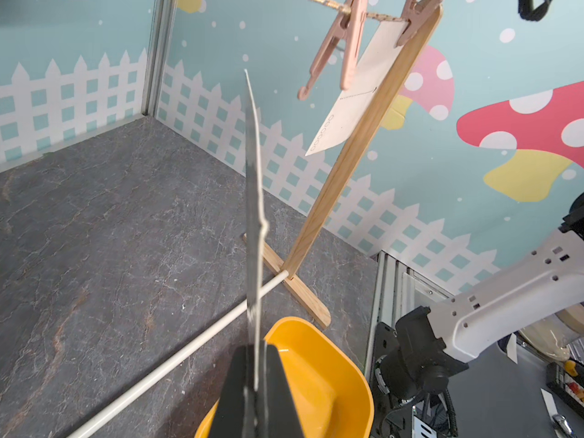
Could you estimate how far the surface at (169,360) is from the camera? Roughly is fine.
40 cm
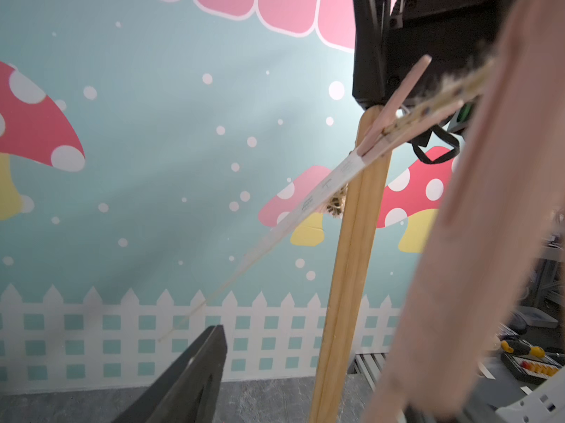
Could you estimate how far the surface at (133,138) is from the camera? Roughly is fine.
42 cm
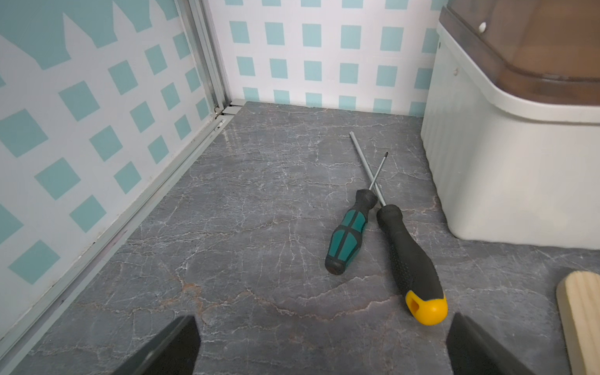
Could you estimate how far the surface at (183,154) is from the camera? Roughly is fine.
40 cm
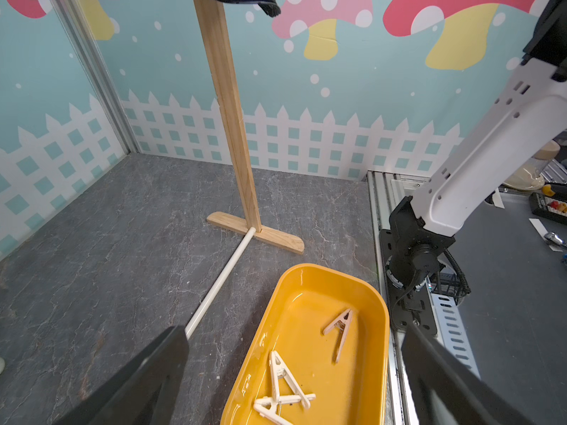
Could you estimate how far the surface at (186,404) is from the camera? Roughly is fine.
32 cm
